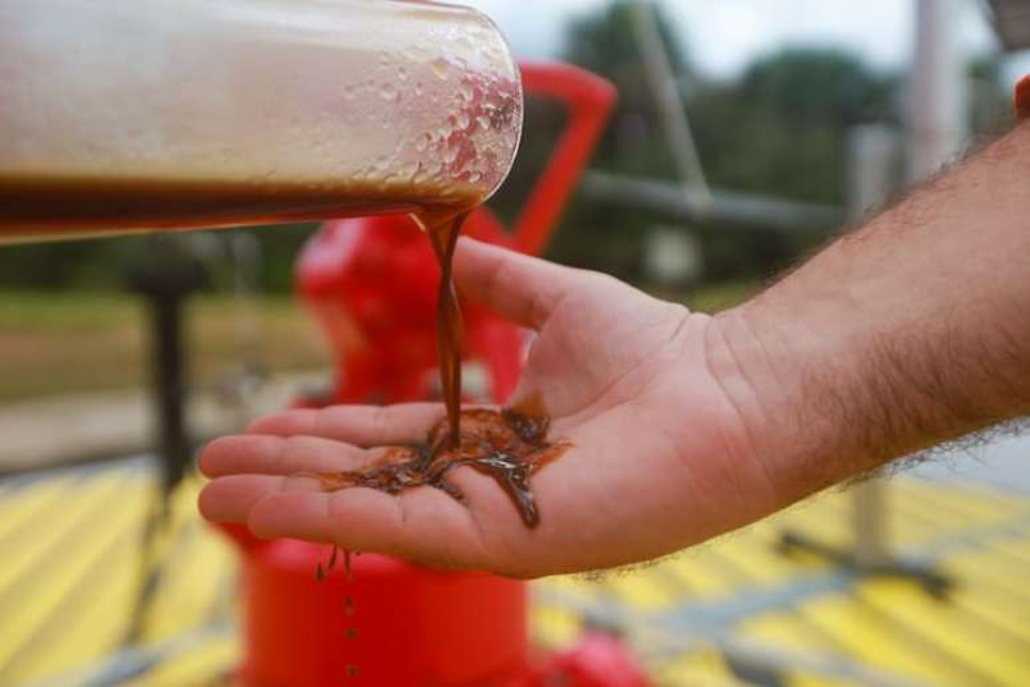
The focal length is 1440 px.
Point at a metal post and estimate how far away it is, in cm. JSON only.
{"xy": [860, 204], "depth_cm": 311.9}
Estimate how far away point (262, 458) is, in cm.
168.6
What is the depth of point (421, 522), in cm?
154.3
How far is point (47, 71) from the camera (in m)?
1.154
